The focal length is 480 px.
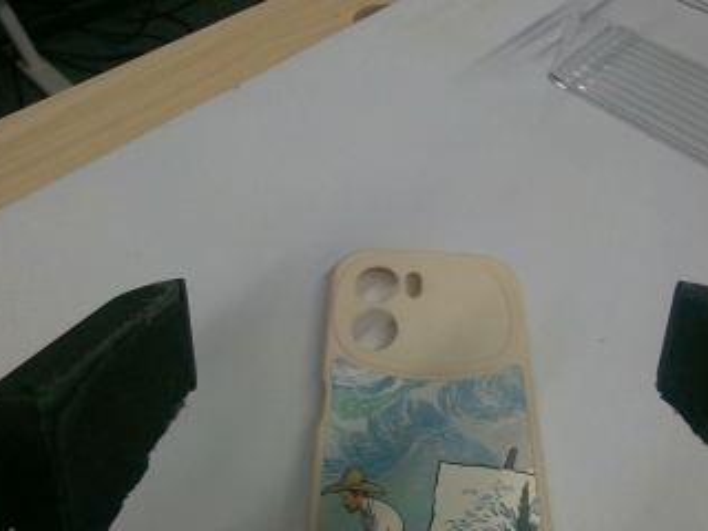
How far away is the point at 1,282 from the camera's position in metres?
0.221

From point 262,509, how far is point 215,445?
0.097 feet

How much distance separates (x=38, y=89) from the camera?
1220 mm

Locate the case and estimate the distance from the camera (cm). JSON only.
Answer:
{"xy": [428, 388], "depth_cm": 18.4}

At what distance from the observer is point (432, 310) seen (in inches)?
7.97

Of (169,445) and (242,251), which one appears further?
(242,251)

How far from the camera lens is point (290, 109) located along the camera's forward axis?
0.935 ft

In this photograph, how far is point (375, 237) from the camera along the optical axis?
235 millimetres

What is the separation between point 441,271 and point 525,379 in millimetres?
58

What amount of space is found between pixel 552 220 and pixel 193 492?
7.94 inches

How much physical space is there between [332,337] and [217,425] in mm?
55

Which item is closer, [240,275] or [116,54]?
[240,275]

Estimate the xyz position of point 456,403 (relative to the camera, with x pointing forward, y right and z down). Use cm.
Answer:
(18.1, 3.9, 5.3)

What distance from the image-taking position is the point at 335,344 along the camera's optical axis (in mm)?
197

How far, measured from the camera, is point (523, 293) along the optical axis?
0.217 metres

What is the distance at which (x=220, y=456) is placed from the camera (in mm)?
181

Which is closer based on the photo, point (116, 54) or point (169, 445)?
point (169, 445)

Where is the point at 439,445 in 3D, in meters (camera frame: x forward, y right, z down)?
(0.173, 0.031, 0.066)
